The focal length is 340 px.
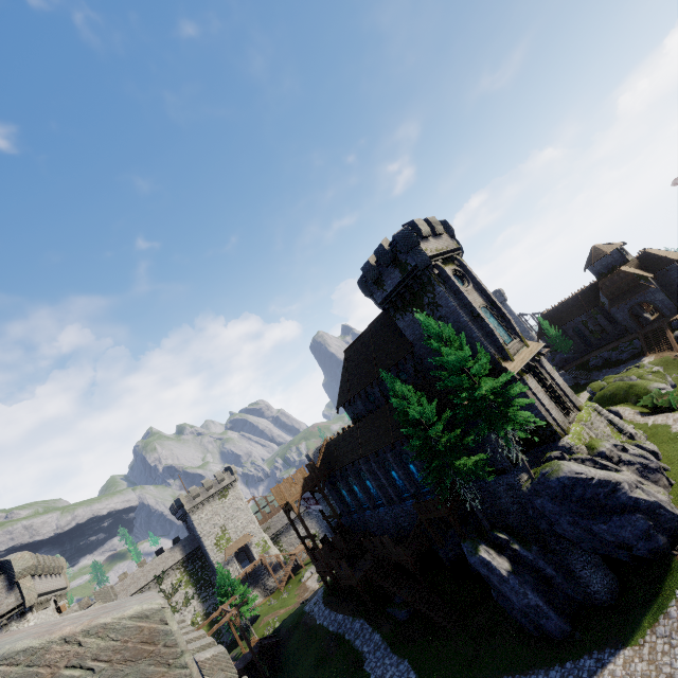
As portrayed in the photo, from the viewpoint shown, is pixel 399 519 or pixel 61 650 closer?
pixel 61 650

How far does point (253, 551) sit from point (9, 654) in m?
72.9

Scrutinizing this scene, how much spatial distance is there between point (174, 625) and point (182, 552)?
73140 millimetres

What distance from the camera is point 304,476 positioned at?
43125 millimetres

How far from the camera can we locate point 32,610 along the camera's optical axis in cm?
2680

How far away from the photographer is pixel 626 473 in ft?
70.5

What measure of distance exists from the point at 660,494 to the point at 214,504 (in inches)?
2547

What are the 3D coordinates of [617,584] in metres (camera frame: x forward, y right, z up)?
(20.97, 17.20, -15.17)

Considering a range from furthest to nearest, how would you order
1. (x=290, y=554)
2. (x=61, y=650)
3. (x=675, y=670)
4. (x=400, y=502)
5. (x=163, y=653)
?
(x=290, y=554) → (x=400, y=502) → (x=675, y=670) → (x=163, y=653) → (x=61, y=650)

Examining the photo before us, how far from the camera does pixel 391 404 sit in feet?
110

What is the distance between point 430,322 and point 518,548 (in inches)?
638

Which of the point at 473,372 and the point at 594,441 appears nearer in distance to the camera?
the point at 473,372

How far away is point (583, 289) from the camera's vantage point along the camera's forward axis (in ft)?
188

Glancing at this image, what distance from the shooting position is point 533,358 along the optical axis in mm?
27672

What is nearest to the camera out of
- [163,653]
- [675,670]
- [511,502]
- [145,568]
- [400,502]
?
[163,653]

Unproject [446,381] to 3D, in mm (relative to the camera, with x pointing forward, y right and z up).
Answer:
(21500, 6820, -2721)

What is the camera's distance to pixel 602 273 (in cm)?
5409

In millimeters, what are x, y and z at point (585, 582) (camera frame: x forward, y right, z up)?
(21281, 15462, -15263)

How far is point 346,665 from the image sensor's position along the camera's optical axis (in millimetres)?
28797

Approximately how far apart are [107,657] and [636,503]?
1027 inches

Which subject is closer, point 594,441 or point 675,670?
point 675,670

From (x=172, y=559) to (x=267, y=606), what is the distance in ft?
61.2

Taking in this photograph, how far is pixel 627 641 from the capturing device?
1786 cm
